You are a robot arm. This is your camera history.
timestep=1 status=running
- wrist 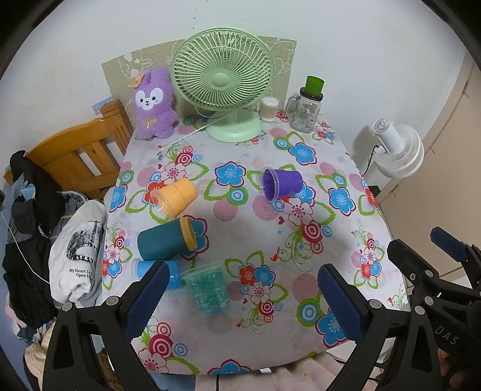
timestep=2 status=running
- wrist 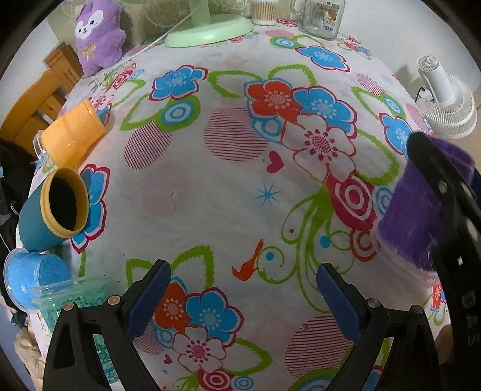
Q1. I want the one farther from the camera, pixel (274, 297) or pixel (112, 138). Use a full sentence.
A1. When pixel (274, 297) and pixel (112, 138) are compared by camera distance, the farther is pixel (112, 138).

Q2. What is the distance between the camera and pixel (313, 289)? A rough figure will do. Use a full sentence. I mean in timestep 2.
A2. The distance from the camera to pixel (313, 289) is 12 cm.

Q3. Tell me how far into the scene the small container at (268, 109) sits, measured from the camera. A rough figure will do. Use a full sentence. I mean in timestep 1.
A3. In camera coordinates, the small container at (268, 109) has a depth of 52 cm.

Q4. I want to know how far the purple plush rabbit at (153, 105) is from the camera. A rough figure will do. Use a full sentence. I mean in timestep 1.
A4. Looking through the camera, the purple plush rabbit at (153, 105) is about 42 cm away.

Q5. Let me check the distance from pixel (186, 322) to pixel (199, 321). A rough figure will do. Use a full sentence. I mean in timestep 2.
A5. As the crow flies, pixel (186, 322) to pixel (199, 321) is 1 cm.

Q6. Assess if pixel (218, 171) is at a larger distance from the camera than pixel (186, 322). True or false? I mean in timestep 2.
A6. true

